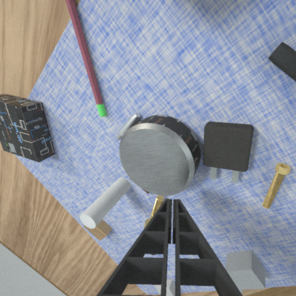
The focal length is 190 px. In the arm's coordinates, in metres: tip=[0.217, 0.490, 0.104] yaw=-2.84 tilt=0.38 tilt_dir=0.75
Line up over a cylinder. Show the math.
Cylinder: at (105, 203)
Where the gripper would land: (180, 191)
Offset right in the picture ~ -0.088 m
Offset up in the picture ~ -0.032 m
Picture right, in the arm's axes = (cos(yaw), sin(yaw)) = (cos(-2.84), sin(-2.84)) = (-0.955, -0.297)
Picture up, in the arm's axes = (-sin(yaw), cos(yaw)) = (0.297, -0.955)
Move = offset right * picture right + offset up * picture up = -0.088 * (-0.955, -0.297) + (-0.032) * (0.297, -0.955) = (0.075, 0.057) m
Goal = tip + move = (0.217, 0.490) + (0.075, 0.057) = (0.292, 0.547) m
Distance to move = sqrt(0.075**2 + 0.057**2) = 0.094 m
Already lined up (within 0.02 m)? 0.094 >= 0.02, so no
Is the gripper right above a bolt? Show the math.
Bolt: at (155, 207)
Where the gripper would land: (180, 191)
Offset right in the picture ~ -0.038 m
Offset up in the picture ~ -0.054 m
Picture right, in the arm's axes = (cos(yaw), sin(yaw)) = (cos(-2.84), sin(-2.84)) = (-0.955, -0.297)
Picture up, in the arm's axes = (-sin(yaw), cos(yaw)) = (0.297, -0.955)
Move = offset right * picture right + offset up * picture up = -0.038 * (-0.955, -0.297) + (-0.054) * (0.297, -0.955) = (0.020, 0.063) m
Goal = tip + move = (0.217, 0.490) + (0.020, 0.063) = (0.237, 0.553) m
Distance to move = sqrt(0.020**2 + 0.063**2) = 0.066 m
Lined up (within 0.02 m)? 0.066 >= 0.02, so no
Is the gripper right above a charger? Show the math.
Charger: at (227, 147)
Where the gripper would land: (180, 191)
Offset right in the picture ~ 0.039 m
Offset up in the picture ~ 0.052 m
Picture right, in the arm's axes = (cos(yaw), sin(yaw)) = (cos(-2.84), sin(-2.84)) = (-0.955, -0.297)
Picture up, in the arm's axes = (-sin(yaw), cos(yaw)) = (0.297, -0.955)
Move = offset right * picture right + offset up * picture up = 0.039 * (-0.955, -0.297) + 0.052 * (0.297, -0.955) = (-0.022, -0.061) m
Goal = tip + move = (0.217, 0.490) + (-0.022, -0.061) = (0.195, 0.429) m
Distance to move = sqrt((-0.022)**2 + (-0.061)**2) = 0.065 m
Lined up (within 0.02 m)? 0.065 >= 0.02, so no
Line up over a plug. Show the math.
Plug: at (129, 124)
Where the gripper would land: (180, 191)
Offset right in the picture ~ -0.071 m
Offset up in the picture ~ 0.056 m
Picture right, in the arm's axes = (cos(yaw), sin(yaw)) = (cos(-2.84), sin(-2.84)) = (-0.955, -0.297)
Picture up, in the arm's axes = (-sin(yaw), cos(yaw)) = (0.297, -0.955)
Move = offset right * picture right + offset up * picture up = -0.071 * (-0.955, -0.297) + 0.056 * (0.297, -0.955) = (0.084, -0.032) m
Goal = tip + move = (0.217, 0.490) + (0.084, -0.032) = (0.301, 0.458) m
Distance to move = sqrt(0.084**2 + (-0.032)**2) = 0.090 m
Already lined up (within 0.02 m)? 0.090 >= 0.02, so no
